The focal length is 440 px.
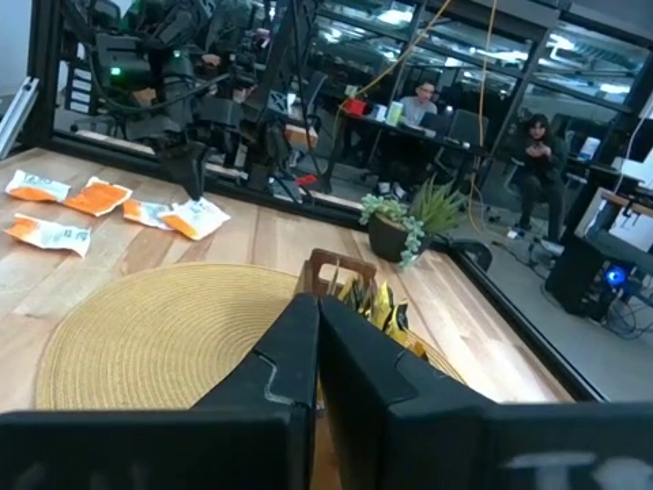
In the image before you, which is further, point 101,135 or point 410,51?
point 410,51

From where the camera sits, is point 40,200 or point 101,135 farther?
point 101,135

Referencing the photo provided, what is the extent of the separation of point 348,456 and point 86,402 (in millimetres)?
243

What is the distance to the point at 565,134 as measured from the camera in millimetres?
3888

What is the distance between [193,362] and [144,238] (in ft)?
0.727

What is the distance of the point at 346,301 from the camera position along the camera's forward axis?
1.101 feet

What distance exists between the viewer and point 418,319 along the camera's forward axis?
1.741 feet

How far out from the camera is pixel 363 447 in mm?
72

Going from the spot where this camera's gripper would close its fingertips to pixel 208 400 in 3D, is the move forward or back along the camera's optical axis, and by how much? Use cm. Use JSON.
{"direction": "back", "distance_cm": 5.1}

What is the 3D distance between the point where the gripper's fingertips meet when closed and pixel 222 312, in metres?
0.315

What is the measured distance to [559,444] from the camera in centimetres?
3.7

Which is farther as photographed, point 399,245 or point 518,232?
point 518,232

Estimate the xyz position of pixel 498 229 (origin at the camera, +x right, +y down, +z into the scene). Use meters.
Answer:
(1.526, -0.141, 4.129)

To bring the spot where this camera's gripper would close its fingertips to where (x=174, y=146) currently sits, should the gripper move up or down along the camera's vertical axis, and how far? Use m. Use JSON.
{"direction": "up", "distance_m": 0.149}

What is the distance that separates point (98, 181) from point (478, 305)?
0.567 metres

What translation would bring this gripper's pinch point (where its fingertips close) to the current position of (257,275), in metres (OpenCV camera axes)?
(-0.078, 0.017, 0.389)

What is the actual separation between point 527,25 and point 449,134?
1145 millimetres

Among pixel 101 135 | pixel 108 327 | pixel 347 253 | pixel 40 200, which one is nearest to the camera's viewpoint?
pixel 108 327

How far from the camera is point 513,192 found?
13.571ft

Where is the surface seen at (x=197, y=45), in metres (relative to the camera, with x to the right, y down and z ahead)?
(-0.170, -0.264, 0.568)

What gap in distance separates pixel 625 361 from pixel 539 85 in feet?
7.968

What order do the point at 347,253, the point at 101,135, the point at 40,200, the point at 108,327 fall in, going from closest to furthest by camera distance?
1. the point at 108,327
2. the point at 40,200
3. the point at 347,253
4. the point at 101,135

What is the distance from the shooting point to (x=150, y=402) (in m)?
0.279

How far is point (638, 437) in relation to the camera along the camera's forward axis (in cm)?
3.7

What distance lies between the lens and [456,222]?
706mm

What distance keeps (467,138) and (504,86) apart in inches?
23.31

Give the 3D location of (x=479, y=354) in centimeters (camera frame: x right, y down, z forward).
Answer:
(16.5, 12.0, 50.1)
